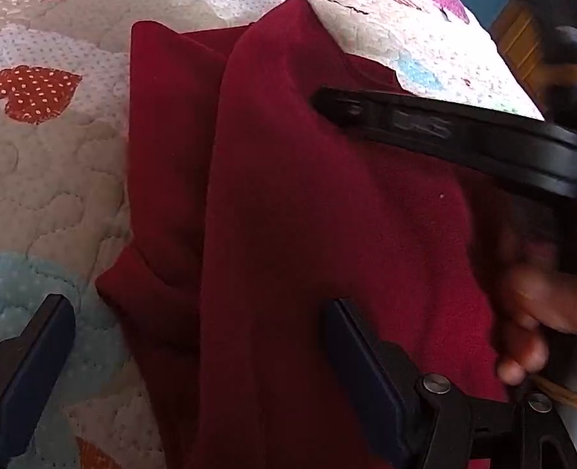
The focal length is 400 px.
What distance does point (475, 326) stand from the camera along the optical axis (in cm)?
15.3

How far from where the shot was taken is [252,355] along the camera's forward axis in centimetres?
11.0

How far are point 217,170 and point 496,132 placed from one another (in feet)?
0.30

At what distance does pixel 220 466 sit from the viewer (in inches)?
3.65

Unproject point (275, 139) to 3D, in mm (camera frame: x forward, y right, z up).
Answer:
(143, -4, 35)

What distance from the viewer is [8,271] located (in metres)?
0.10

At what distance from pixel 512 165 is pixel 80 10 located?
0.769 feet

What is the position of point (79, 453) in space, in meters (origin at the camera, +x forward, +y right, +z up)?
(0.087, -0.054, -0.063)

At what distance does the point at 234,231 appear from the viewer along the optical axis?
125 mm

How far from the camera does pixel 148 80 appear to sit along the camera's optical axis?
0.15 meters

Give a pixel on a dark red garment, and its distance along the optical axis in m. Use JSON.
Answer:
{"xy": [301, 236], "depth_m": 0.132}

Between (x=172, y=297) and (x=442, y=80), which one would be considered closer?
(x=172, y=297)

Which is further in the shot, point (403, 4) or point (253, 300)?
point (403, 4)

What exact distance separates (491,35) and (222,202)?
334.6 cm

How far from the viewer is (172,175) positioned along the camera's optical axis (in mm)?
137

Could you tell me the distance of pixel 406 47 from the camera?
1.174 feet

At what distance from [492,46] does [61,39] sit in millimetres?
740

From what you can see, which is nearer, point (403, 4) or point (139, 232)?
point (139, 232)
